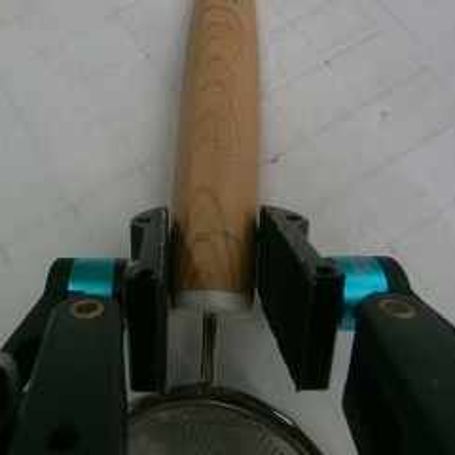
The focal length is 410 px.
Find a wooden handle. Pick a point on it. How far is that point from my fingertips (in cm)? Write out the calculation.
Where the fingertips would meet: at (204, 251), depth ≈ 11.2 cm
Wooden handle: at (215, 192), depth ≈ 8.9 cm
Ahead = object depth − fingertip depth = 8.9 − 11.2 = -2.3 cm
Right of the fingertips ≈ 0.1 cm
Down from the fingertips ≈ -1.4 cm
Total distance = √(ahead² + right² + down²) = √((-2.3)² + 0.1² + (-1.4)²) = 2.7 cm
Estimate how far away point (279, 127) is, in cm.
12.6
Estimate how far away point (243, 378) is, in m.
0.104
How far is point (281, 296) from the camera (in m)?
0.080
